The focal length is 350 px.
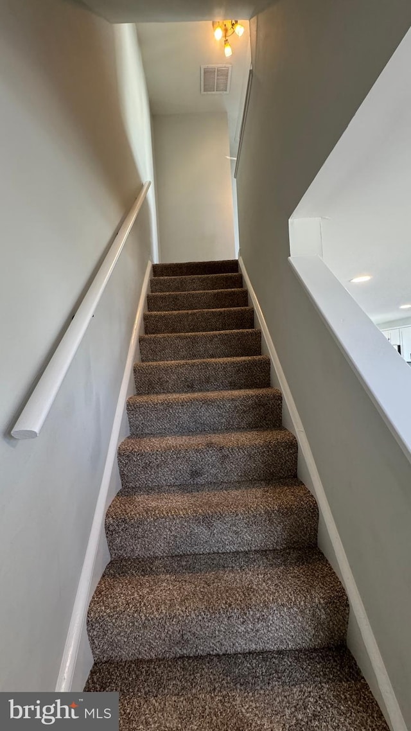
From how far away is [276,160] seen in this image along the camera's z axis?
153 cm

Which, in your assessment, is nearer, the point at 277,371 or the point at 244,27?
the point at 277,371

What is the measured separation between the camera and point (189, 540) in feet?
4.04

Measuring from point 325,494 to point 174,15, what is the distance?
2.29m

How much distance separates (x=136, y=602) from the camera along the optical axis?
1034 millimetres

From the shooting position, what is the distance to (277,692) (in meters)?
0.90

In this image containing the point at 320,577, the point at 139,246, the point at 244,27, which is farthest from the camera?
the point at 244,27

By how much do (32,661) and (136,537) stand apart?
1.57 ft

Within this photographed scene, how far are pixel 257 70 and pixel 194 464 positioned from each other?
79.2 inches

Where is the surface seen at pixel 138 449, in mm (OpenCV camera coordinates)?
(-279, 351, 1454)

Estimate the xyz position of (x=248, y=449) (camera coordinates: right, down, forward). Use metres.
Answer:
(0.18, 0.35, 1.46)

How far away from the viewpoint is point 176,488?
143 centimetres

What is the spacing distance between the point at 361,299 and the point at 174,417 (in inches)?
87.2

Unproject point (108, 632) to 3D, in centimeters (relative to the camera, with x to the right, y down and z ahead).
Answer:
(-28, 77, 101)

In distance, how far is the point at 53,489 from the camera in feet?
2.97

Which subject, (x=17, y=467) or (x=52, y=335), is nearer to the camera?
(x=17, y=467)

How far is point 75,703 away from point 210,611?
1.26 ft

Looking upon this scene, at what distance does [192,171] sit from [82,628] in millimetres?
4459

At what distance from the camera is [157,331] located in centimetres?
233

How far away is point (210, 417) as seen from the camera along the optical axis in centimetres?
167

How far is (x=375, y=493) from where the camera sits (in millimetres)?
897

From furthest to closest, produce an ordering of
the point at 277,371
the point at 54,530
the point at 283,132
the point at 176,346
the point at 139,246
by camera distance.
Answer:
the point at 139,246 → the point at 176,346 → the point at 277,371 → the point at 283,132 → the point at 54,530
